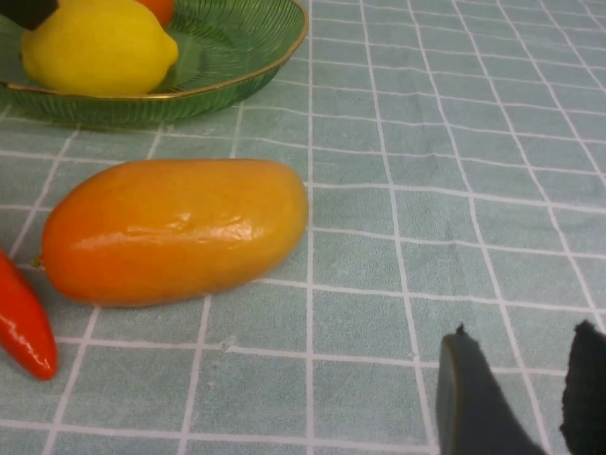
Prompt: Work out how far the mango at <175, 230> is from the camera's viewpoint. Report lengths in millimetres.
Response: Approximately 234 millimetres

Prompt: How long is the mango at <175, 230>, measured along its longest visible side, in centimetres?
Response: Approximately 11.0 centimetres

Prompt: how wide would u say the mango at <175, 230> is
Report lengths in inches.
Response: Approximately 2.5 inches

